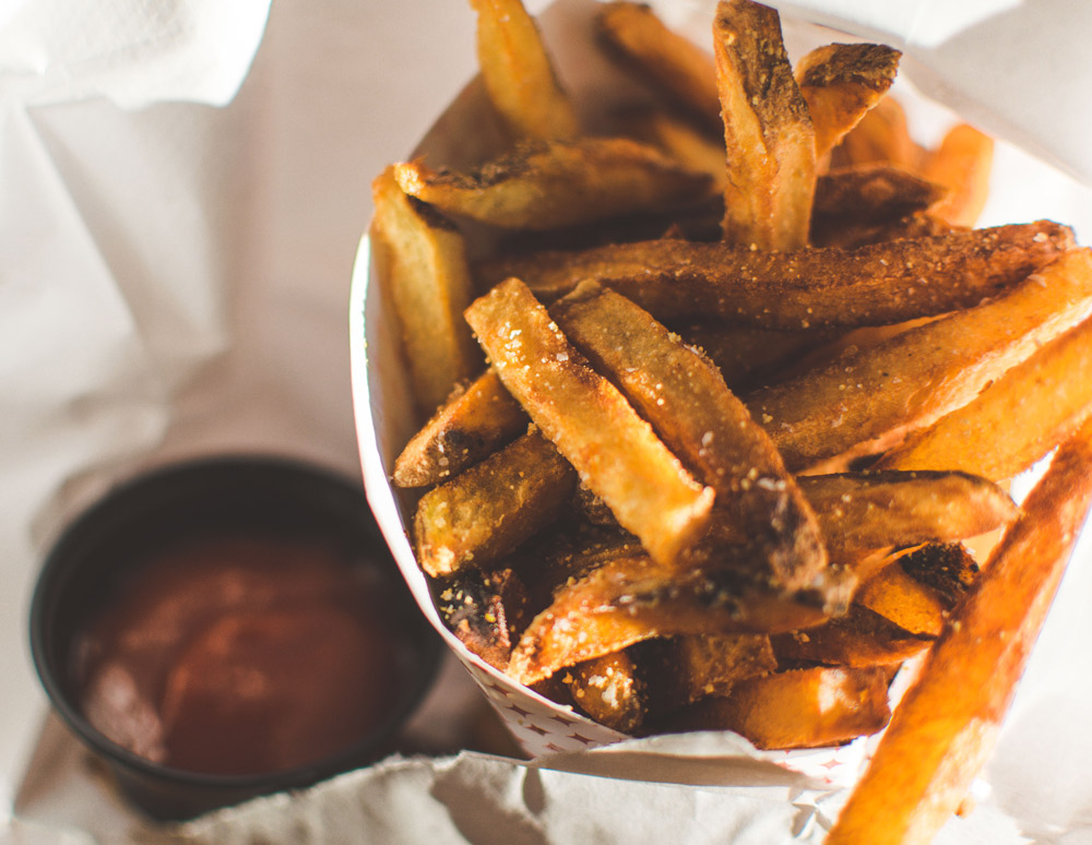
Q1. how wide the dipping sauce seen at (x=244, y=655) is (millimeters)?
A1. Somewhere near 58 millimeters.

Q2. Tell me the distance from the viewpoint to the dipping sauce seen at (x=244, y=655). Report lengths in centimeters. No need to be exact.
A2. Close to 19 centimeters.

